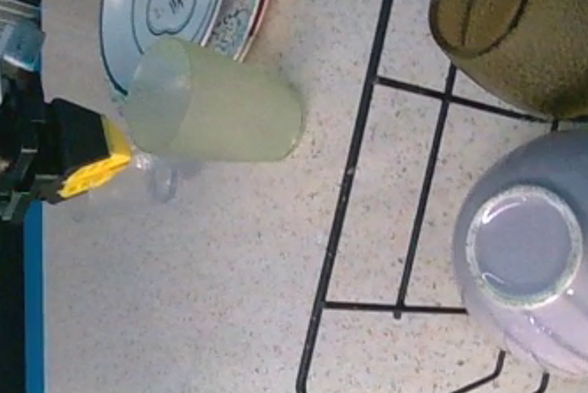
**Imagine a barrier running down the right edge of the frame. Which would be nearer to it sideways, the brown cup near 541,23 or the pale frosted translucent cup near 199,106?**
the brown cup

**To swap the places of the brown cup near 541,23 and the pale frosted translucent cup near 199,106, which way in the image must the pale frosted translucent cup near 199,106 move, left or right?**
right

**Adding atmospheric haze in post, where far objects fade toward gray, which of the pale frosted translucent cup near 199,106 or the brown cup near 541,23 would keep more of its original color?**
the brown cup

**Pulled directly away from the camera, would the pale frosted translucent cup near 199,106 lead the way ahead of the brown cup near 541,23?**
yes

